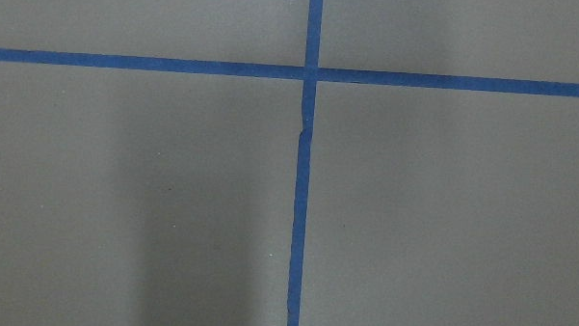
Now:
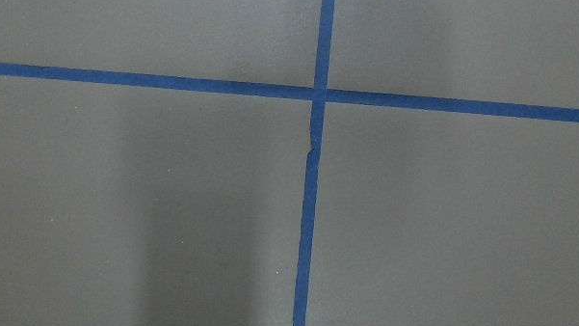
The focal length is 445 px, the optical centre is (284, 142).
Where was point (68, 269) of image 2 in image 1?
[61, 255]
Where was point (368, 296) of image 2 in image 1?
[363, 277]
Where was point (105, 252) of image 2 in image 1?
[97, 237]
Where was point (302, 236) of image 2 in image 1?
[295, 218]
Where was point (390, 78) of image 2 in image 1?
[383, 56]
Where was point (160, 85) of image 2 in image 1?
[149, 67]
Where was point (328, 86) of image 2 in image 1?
[319, 65]
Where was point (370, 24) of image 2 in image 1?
[361, 1]
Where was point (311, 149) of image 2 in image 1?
[303, 129]
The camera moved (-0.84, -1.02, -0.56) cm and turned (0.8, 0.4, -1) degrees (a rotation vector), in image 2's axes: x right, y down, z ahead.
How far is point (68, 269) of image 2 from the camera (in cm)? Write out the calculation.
In image 1: (61, 255)
Lens distortion: small
Corrected for the turn = (61, 255) rotated by (-0.8, -0.4, 1) degrees = (54, 258)
Disparity in x = 54 - 68 = -14 px
Pixels from centre = 54 - 284 = -230 px
Depth = (focal length · move right - pixels from centre · move ahead) / disparity = (445 · (-0.84) - (-230) · (-0.56)) / (-14) = (-373.8 - 128.8) / (-14) = -502.6 / (-14) = 35.9 cm
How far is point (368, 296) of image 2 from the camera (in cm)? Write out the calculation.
In image 1: (363, 277)
Lens distortion: small
Corrected for the turn = (363, 277) rotated by (-0.8, -0.4, 1) degrees = (358, 285)
Disparity in y = 285 - 296 = -11 px
Pixels from centre = 285 - 142 = 143 px
Depth = (focal length · move down - pixels from centre · move ahead) / disparity = (445 · (-1.02) - 143 · (-0.56)) / (-11) = (-453.9 - (-80.08)) / (-11) = -373.82 / (-11) = 34.0 cm
